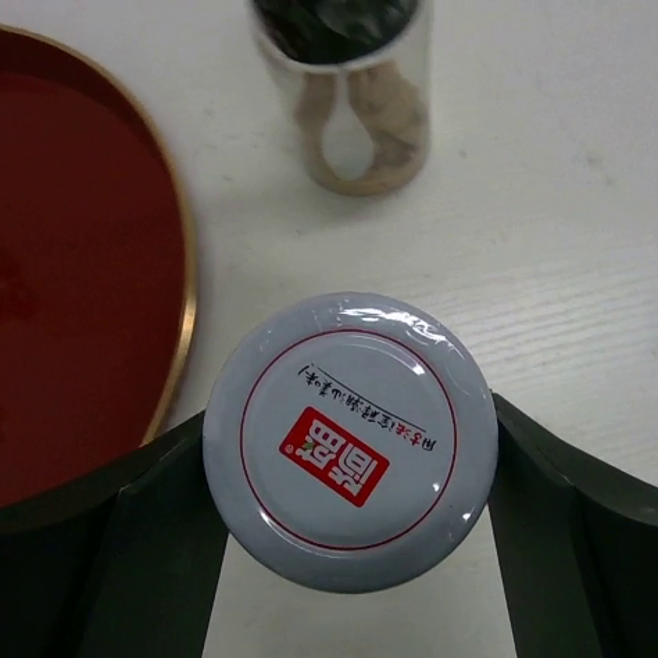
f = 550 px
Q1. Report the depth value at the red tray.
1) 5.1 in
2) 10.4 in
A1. 2)

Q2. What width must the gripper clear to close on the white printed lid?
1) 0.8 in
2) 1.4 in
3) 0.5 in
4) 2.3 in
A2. 4)

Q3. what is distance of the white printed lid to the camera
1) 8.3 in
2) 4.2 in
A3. 2)

